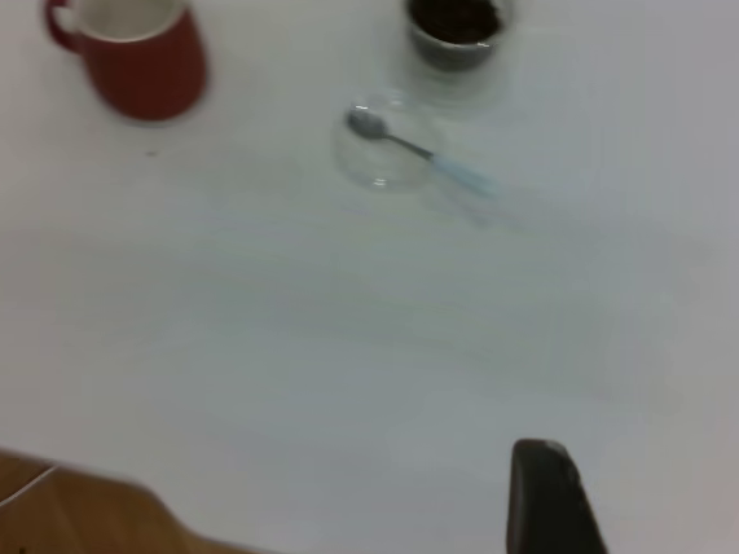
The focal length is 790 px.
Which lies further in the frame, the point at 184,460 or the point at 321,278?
the point at 321,278

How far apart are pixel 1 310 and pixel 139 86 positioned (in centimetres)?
18.4

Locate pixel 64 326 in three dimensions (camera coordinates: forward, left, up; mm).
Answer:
(542, 209, -34)

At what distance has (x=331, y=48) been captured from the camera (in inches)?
26.02

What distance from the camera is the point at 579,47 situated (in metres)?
0.67

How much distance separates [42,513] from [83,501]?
6.7 cm

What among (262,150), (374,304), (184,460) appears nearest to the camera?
(184,460)

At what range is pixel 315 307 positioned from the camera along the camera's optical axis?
55.5 cm

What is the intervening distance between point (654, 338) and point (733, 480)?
10.4 centimetres

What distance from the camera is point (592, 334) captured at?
0.55 metres

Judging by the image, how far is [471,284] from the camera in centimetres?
56.9

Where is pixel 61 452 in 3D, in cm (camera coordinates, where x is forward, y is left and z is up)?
(50.4, 19.6, -11.2)

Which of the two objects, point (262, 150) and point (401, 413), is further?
point (262, 150)

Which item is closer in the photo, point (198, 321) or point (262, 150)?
point (198, 321)

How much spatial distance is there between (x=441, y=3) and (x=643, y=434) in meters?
0.34

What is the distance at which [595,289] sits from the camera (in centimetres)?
57.1

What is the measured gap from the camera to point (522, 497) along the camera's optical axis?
0.347 ft

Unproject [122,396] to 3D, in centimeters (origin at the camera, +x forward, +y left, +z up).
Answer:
(52.2, 16.3, -7.9)

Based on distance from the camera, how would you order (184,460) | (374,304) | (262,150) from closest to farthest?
1. (184,460)
2. (374,304)
3. (262,150)

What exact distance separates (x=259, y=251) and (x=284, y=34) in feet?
0.68

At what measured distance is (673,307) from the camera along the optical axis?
1.858 feet

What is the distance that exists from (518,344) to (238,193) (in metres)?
0.23

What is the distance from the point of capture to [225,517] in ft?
1.61
